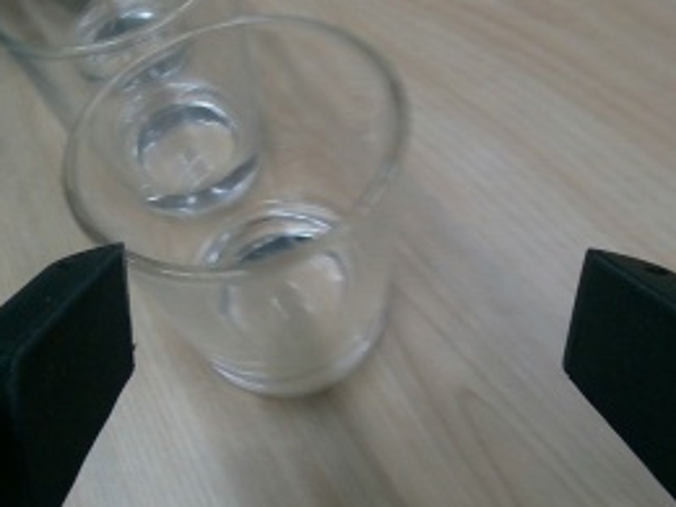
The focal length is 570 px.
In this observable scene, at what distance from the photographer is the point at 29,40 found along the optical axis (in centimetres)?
18.1

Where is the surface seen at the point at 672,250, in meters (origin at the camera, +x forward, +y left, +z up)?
(0.189, -0.107, 0.001)

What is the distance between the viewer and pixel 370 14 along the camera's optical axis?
26.4 centimetres

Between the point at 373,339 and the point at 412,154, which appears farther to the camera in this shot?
the point at 412,154

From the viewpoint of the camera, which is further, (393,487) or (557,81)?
(557,81)

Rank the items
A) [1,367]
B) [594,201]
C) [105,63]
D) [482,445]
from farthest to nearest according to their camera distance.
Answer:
[594,201] > [482,445] > [105,63] > [1,367]

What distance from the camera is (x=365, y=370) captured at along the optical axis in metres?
0.17

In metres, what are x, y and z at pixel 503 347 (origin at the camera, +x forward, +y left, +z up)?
(0.176, -0.050, -0.028)

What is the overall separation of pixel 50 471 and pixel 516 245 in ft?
0.53

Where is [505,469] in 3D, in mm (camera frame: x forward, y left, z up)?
(158, -45, -59)

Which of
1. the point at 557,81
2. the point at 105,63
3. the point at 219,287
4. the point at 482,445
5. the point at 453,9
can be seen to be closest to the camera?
the point at 219,287

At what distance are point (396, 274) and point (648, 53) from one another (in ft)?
0.47

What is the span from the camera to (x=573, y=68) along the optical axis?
0.23 metres

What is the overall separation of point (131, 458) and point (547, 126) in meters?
0.19

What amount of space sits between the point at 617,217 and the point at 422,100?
86mm

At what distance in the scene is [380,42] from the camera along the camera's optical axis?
0.25 m

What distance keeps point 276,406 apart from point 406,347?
0.04 meters

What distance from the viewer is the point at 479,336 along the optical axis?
0.18 meters

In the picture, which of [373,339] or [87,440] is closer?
[87,440]

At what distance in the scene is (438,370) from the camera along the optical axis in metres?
0.17

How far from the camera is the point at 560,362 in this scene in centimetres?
17.2

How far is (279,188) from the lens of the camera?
19.7cm

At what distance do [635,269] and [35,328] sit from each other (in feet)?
0.27
